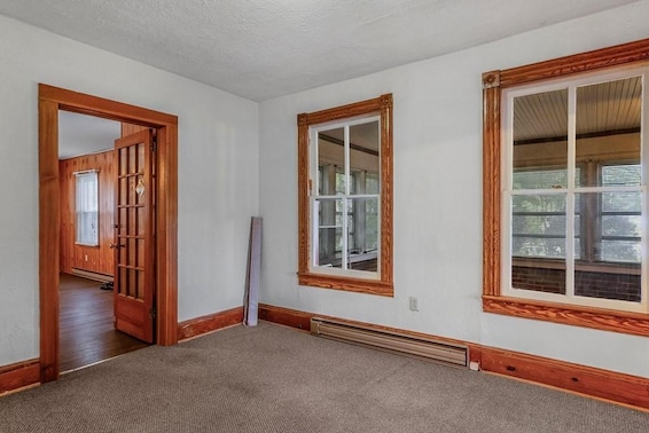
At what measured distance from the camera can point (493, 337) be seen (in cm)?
300

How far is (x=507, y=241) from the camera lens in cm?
298

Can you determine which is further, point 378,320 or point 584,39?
point 378,320

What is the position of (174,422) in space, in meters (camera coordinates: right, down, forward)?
(-0.91, 1.26, 2.27)

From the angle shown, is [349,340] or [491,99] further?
[349,340]

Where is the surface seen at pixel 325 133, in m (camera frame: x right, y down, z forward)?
(0.01, -0.93, 4.22)

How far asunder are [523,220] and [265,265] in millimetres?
2836

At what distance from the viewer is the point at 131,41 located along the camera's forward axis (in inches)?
120

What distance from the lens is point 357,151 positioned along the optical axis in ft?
13.0

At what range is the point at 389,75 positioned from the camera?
3.60m

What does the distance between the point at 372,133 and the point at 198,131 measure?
1.82 meters

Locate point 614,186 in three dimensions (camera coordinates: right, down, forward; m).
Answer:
(2.04, -0.21, 2.62)

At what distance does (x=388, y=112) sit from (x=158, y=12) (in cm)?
202

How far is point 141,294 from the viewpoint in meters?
3.88

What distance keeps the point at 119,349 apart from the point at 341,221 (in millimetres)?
2514

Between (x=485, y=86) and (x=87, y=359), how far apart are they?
4133 millimetres

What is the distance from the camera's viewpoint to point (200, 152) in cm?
399

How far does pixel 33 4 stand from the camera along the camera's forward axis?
99.0 inches

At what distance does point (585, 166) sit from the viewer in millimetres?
2795

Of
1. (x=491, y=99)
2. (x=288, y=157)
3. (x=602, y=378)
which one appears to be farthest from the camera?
(x=288, y=157)

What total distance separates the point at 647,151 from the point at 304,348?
3092 mm

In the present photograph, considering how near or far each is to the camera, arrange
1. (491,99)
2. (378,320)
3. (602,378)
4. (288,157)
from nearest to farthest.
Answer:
(602,378)
(491,99)
(378,320)
(288,157)

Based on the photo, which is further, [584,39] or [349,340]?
[349,340]
